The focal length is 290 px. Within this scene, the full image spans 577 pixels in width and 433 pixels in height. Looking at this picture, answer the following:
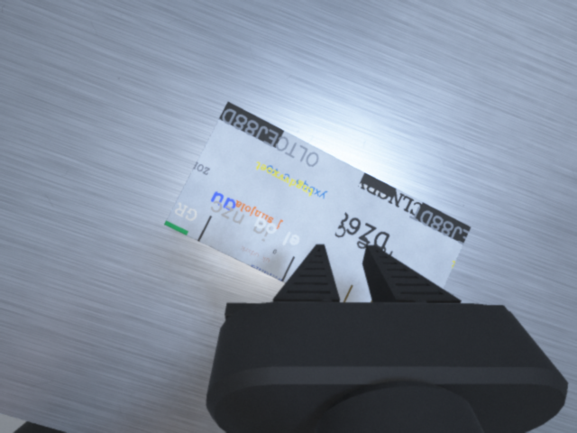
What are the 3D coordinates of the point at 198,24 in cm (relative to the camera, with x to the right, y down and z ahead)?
(-9.2, -19.7, 30.3)

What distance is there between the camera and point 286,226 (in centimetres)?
22.0

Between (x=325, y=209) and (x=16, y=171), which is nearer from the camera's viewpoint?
(x=325, y=209)

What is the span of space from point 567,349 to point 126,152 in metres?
0.516

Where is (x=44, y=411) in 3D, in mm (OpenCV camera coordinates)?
(-234, 187, 282)

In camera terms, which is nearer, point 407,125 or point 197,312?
point 197,312

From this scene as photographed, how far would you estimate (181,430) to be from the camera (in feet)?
0.956

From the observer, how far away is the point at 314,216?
0.222 metres

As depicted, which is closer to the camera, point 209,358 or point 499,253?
point 209,358

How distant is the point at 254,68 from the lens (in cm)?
30.6

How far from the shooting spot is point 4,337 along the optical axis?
28.1 centimetres

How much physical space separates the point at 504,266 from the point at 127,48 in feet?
1.501

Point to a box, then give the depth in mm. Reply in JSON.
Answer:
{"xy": [303, 205], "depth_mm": 222}

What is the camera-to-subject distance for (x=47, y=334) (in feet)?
0.931

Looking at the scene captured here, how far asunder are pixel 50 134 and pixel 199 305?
22.2cm

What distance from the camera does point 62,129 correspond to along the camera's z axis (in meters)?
0.290

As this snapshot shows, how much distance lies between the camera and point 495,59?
0.327m

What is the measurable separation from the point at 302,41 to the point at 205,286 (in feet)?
0.899
